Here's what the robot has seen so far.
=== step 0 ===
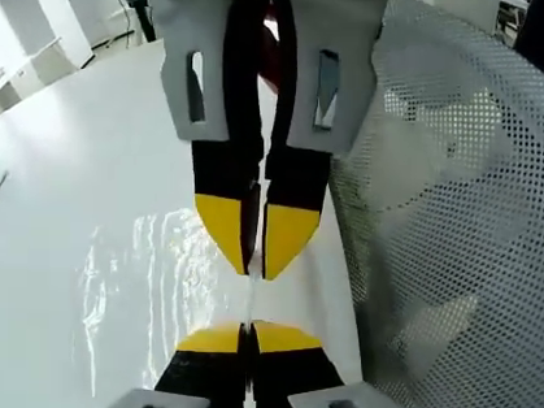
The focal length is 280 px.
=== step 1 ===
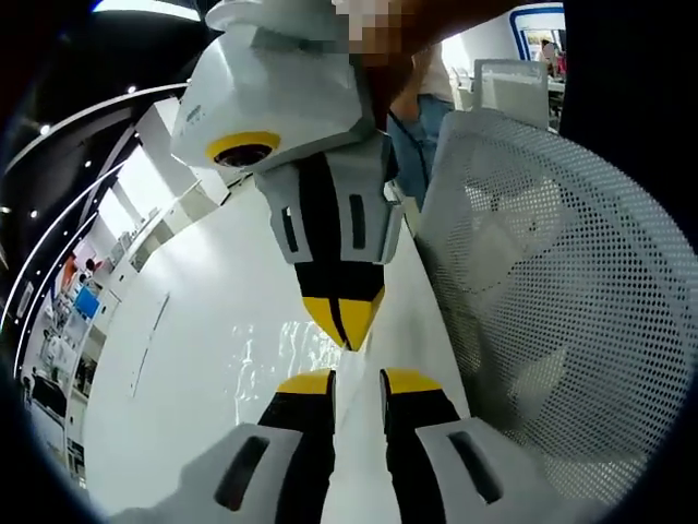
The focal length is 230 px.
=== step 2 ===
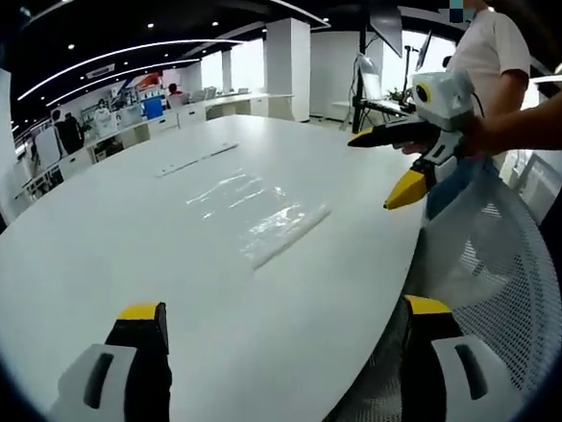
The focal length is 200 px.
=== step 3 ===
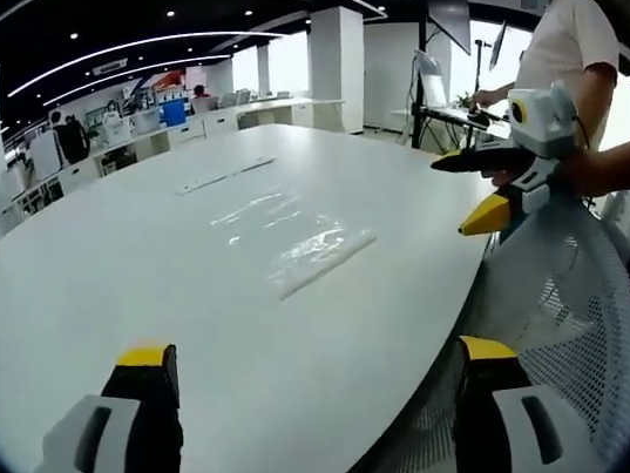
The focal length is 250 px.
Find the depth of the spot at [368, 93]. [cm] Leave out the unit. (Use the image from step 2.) 80.4
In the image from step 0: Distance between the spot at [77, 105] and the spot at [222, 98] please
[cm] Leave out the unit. 56.4
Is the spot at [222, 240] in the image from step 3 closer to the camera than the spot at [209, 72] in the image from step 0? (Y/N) N
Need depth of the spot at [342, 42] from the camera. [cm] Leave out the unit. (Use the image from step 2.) 337.0
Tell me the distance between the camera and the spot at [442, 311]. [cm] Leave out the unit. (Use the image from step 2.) 6.6
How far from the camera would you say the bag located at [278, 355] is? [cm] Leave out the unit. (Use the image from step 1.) 23.5
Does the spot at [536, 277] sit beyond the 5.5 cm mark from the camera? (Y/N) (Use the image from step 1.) Y
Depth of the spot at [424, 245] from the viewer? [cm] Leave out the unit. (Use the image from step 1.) 28.0
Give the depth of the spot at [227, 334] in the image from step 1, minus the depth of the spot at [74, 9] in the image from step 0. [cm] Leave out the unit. -251.1
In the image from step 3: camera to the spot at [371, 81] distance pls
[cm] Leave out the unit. 427.9
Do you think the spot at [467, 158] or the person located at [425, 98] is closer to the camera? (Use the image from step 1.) spot at [467, 158]
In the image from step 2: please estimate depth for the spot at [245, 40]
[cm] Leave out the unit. 425.0
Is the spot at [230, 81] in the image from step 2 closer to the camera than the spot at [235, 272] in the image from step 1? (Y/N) N
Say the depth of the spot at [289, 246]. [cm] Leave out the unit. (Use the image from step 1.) 14.0
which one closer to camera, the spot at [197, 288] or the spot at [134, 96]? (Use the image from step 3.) spot at [197, 288]
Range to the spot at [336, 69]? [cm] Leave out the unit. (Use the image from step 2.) 380.7
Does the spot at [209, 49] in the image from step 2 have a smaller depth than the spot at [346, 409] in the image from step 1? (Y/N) N
